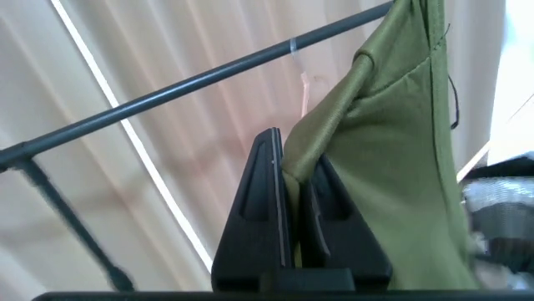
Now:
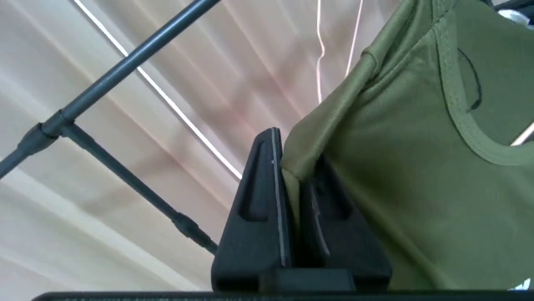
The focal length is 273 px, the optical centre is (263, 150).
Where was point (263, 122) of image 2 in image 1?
[224, 181]
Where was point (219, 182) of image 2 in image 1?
[161, 229]
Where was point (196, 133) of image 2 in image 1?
[153, 179]
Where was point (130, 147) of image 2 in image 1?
[77, 178]
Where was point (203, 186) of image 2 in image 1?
[144, 232]
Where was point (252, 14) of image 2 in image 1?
[236, 84]
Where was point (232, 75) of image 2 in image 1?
[204, 132]
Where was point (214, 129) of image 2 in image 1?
[172, 177]
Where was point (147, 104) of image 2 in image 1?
[110, 140]
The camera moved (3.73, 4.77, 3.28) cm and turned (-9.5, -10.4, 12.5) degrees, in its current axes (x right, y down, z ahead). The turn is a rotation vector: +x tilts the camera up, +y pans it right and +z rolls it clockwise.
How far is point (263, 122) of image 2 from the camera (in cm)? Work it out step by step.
Match in image 1: (224, 181)
Lens distortion: small
Without the rotation = (224, 181) rotated by (9.5, 10.4, -12.5) degrees = (276, 138)
Shift in y = 138 - 122 = 16 px
Pixels from centre = 138 - 150 = -12 px
Depth = (focal length · move down - pixels from centre · move ahead) / shift = (273 · 4.77 - (-12) · 3.28) / 16 = (1302.21 - (-39.36)) / 16 = 1341.57 / 16 = 83.8 cm
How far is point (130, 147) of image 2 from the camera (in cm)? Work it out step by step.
Match in image 1: (77, 178)
Lens distortion: small
Without the rotation = (77, 178) rotated by (9.5, 10.4, -12.5) degrees = (148, 163)
Shift in x = 148 - 130 = 18 px
Pixels from centre = 148 - 263 = -115 px
Depth = (focal length · move right - pixels from centre · move ahead) / shift = (273 · 3.73 - (-115) · 3.28) / 18 = (1018.29 - (-377.2)) / 18 = 1395.49 / 18 = 77.5 cm
